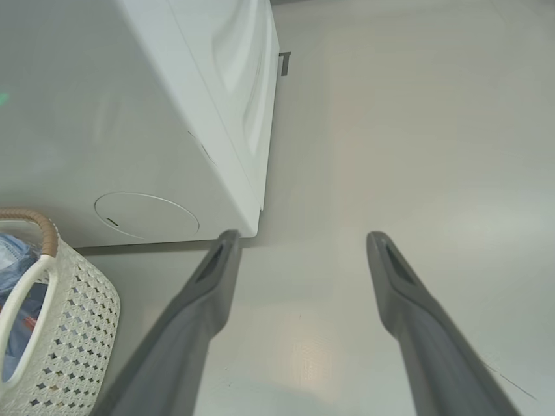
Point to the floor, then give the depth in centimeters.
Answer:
(460, 171), 40.8 centimeters

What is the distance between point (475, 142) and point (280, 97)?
31.9 centimetres

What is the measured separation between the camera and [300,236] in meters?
0.400

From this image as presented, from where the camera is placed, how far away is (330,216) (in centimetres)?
40.7

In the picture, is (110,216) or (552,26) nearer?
(110,216)

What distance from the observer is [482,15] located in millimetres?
589

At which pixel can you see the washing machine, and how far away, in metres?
(148, 106), 0.219 metres

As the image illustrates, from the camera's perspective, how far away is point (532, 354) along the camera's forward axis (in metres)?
0.284

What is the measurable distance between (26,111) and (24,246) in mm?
153

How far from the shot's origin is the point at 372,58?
1.884 ft

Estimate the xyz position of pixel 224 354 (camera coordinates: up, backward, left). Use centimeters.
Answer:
(-15.6, -34.1, 5.6)

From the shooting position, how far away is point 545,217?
0.351 metres

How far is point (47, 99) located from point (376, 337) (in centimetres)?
34.4

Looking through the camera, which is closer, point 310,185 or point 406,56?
point 310,185

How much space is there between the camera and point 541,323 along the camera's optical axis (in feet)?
0.972

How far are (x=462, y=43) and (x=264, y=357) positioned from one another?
61.2cm

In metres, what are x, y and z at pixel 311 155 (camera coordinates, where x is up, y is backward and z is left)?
(0.078, -0.470, -0.050)

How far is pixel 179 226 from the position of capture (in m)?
0.360

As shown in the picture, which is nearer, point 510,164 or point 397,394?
point 397,394
